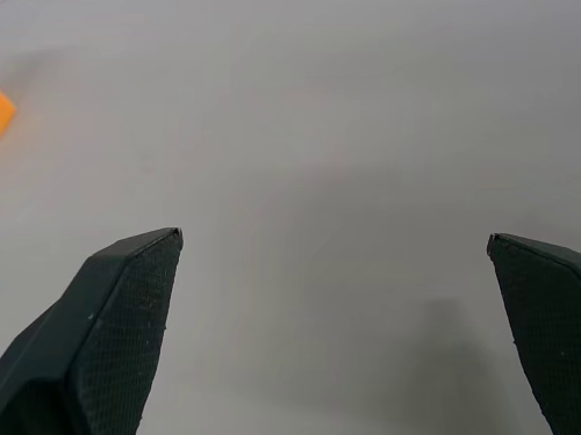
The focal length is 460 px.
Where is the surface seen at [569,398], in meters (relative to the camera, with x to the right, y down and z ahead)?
(0.044, 0.029, 0.070)

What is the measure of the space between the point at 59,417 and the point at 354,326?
0.242 feet

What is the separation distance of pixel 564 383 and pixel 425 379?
0.034 metres

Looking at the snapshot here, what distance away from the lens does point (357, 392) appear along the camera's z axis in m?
0.105

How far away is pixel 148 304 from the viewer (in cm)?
8.1

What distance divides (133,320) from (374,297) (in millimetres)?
66

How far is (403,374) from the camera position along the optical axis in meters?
0.104

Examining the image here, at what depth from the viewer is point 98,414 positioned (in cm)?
6.3

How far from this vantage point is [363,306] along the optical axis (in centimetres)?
11.9

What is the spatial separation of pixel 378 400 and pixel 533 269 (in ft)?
0.148

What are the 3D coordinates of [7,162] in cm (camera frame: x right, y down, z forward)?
(-13.6, -2.6, 22.3)

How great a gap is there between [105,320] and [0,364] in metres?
0.013

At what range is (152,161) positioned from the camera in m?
0.187

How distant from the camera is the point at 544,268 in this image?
3.13 inches

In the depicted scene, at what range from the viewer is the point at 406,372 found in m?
0.104

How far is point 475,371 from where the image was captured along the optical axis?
96 mm

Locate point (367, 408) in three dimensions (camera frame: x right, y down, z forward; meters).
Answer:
(0.017, 0.043, 0.102)
